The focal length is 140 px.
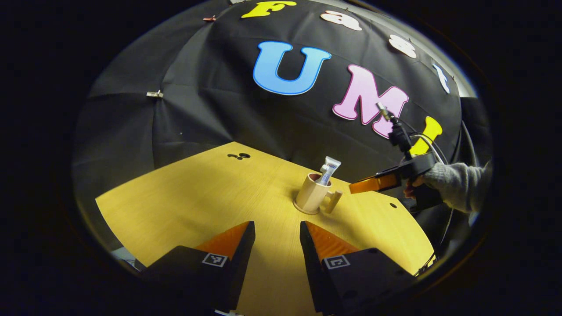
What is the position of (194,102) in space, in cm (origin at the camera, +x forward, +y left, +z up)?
(57.5, 44.9, 35.0)

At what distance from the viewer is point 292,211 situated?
1.240ft

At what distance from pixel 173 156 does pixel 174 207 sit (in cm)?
55.3

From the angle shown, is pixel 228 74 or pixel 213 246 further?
pixel 228 74

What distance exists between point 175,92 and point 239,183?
629 millimetres

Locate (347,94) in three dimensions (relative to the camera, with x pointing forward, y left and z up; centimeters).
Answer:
(50.4, -29.7, 33.5)

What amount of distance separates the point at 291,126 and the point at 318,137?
14.1 cm

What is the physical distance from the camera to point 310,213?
1.272 ft

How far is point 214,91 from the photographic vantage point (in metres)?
0.58

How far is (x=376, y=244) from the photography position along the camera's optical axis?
29.1 centimetres

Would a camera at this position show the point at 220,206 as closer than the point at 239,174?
Yes

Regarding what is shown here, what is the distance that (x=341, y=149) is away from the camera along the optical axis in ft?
2.14

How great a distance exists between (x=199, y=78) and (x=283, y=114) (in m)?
0.52

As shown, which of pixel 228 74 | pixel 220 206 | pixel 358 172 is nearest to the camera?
pixel 220 206

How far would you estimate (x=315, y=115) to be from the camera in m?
0.59

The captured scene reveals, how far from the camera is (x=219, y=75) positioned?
54.0 cm

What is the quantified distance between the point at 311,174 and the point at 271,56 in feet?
2.00

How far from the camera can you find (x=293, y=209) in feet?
1.27

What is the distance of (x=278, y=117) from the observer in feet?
2.09

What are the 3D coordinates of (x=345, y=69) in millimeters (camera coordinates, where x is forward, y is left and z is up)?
(450, -289, 466)

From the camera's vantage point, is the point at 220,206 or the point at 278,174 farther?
the point at 278,174

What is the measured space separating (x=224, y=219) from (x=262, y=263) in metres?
0.14

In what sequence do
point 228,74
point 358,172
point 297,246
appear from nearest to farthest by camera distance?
point 297,246 → point 228,74 → point 358,172
